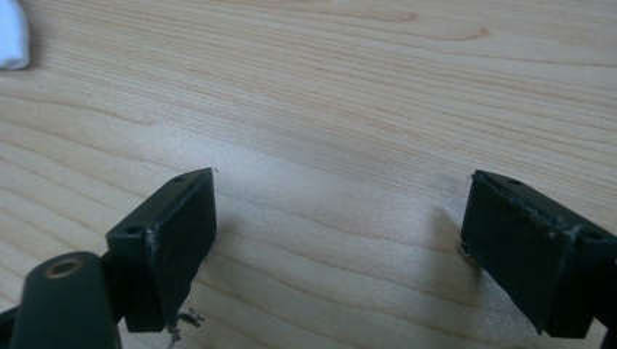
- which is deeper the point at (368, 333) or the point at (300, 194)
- The point at (300, 194)
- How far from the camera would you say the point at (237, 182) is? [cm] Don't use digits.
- Eleven centimetres
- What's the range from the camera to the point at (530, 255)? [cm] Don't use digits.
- Seven centimetres
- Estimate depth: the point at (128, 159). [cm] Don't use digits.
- Twelve centimetres
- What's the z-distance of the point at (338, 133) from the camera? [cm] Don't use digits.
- Twelve centimetres
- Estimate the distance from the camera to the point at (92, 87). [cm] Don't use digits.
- Thirteen centimetres
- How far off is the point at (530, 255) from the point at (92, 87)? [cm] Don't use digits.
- Sixteen centimetres
